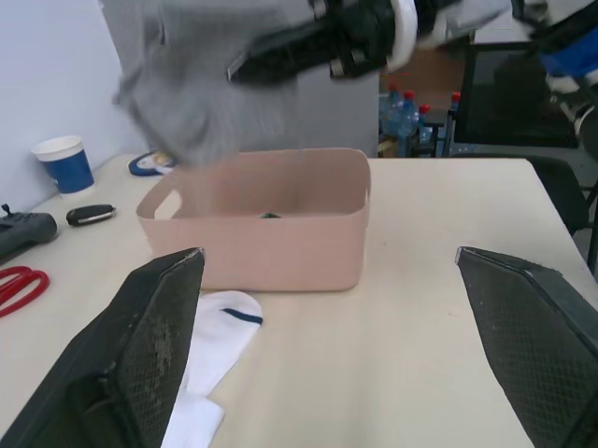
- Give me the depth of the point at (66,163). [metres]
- The point at (66,163) sits about 0.641 metres away.
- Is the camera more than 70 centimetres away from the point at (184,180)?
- nope
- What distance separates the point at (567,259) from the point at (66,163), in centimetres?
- Looks like 74.4 centimetres.
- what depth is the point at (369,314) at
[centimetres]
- Around 35.0 centimetres.
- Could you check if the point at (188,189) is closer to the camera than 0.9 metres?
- yep
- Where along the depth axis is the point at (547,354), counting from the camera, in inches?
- About 2.6 inches.
